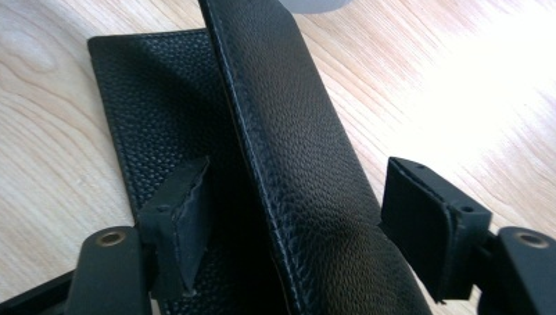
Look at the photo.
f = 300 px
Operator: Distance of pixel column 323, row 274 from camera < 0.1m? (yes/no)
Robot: yes
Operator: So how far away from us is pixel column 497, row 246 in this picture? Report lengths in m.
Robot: about 0.061m
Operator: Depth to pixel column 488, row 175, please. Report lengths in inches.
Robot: about 7.8in
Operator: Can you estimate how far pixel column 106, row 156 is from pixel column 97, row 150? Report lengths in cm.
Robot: about 0.4cm
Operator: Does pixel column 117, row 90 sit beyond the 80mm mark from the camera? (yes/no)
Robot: yes
